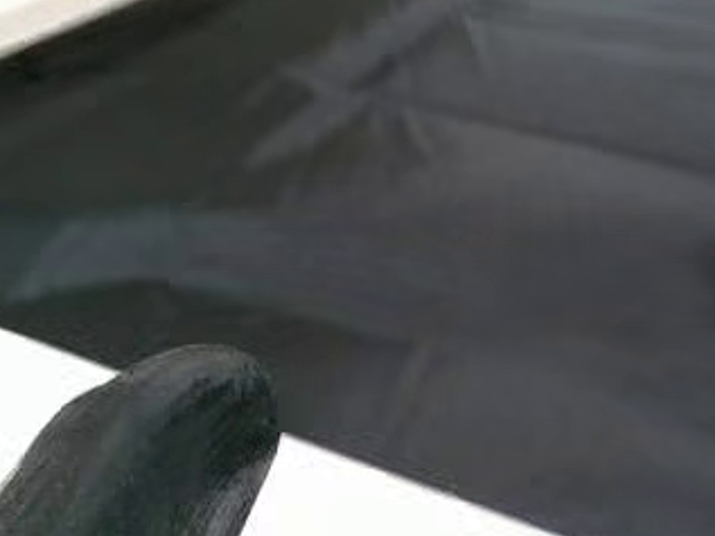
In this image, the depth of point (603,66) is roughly 37.8cm.
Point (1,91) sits 35.8cm from the camera.
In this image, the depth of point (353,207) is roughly 27.5cm.
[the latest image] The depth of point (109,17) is 45.0cm.
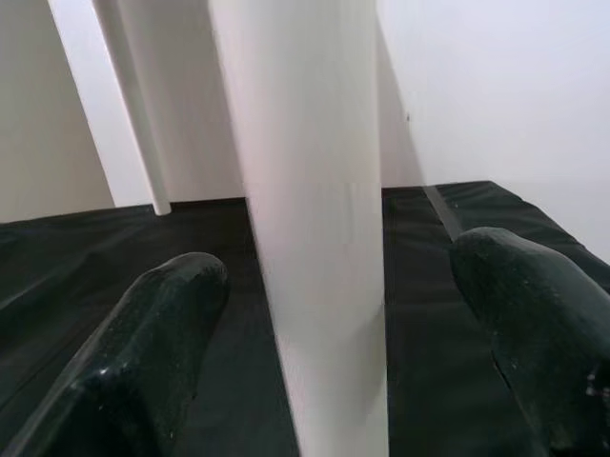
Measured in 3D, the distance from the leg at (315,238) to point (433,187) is 58.7cm.
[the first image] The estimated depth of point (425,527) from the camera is 14.8cm.
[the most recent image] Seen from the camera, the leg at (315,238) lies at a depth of 8.4cm.
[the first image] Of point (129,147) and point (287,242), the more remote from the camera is point (129,147).
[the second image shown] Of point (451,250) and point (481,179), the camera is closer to point (451,250).
